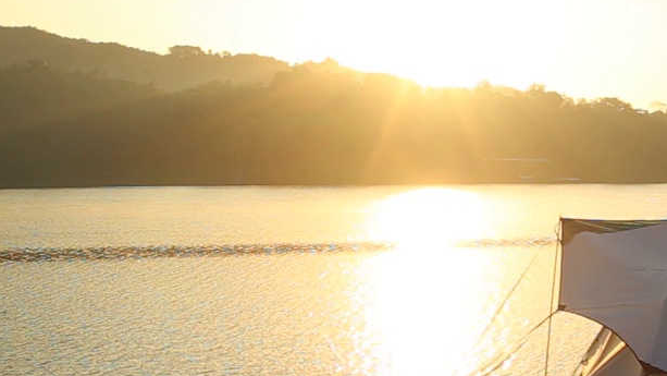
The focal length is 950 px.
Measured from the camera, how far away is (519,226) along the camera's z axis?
196ft

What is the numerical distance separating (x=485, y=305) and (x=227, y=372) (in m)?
11.6

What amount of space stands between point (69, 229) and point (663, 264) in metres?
46.8

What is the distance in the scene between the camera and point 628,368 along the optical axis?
1107 centimetres

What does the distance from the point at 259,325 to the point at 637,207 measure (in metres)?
57.2

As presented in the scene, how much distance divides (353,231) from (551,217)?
18.2 meters

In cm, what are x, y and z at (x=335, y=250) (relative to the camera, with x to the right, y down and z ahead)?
(14, 297, 4527)

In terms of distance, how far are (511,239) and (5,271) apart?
26.3 metres

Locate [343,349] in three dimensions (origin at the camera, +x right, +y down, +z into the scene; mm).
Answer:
(242, 3837, 22449)

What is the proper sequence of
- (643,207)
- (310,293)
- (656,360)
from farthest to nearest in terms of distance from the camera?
(643,207) > (310,293) > (656,360)

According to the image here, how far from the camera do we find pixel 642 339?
10.7 meters

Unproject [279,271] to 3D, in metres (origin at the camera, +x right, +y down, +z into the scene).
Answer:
(-2.06, 3.27, 37.04)

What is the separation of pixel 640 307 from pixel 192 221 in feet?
168

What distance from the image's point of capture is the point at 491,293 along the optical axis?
1239 inches

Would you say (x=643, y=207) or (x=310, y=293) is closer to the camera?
(x=310, y=293)

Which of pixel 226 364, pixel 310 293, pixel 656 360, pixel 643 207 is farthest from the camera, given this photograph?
pixel 643 207

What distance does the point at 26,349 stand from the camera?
22139 millimetres

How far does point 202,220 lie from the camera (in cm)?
6174

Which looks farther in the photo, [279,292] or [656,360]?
[279,292]

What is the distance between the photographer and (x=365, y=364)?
68.2 feet

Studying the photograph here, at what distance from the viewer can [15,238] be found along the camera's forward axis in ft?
162

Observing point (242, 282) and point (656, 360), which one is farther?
point (242, 282)

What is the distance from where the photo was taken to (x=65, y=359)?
2096cm
